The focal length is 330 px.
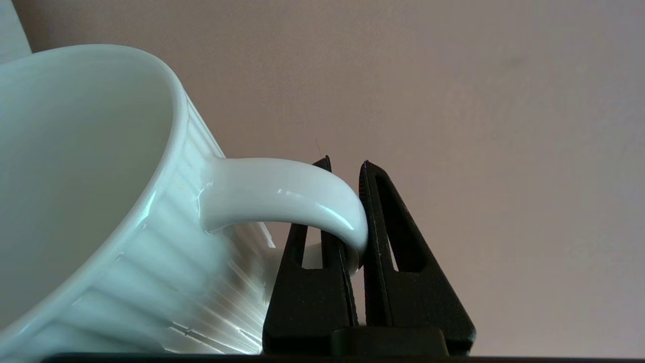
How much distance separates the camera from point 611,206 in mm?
271

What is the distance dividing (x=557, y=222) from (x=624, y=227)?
0.055 meters

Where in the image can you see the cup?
[101,201]

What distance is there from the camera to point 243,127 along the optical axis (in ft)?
0.900

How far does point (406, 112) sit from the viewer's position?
0.812 ft

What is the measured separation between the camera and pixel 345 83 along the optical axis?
0.787 ft

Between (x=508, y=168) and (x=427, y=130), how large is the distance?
0.076 metres

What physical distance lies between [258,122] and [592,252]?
0.325 metres

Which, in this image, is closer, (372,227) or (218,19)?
(372,227)

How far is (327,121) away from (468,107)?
10.7 cm

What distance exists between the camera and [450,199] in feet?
0.940

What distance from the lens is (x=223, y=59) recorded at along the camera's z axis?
238 mm

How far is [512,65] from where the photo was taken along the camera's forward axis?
220 mm

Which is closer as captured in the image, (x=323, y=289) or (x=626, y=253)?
(x=323, y=289)

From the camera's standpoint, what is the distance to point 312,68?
0.773 feet

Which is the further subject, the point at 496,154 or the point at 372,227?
the point at 496,154

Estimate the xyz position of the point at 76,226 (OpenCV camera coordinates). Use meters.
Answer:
(-0.095, 0.017, 0.122)

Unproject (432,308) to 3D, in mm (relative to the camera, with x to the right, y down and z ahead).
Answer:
(24, 28, 71)
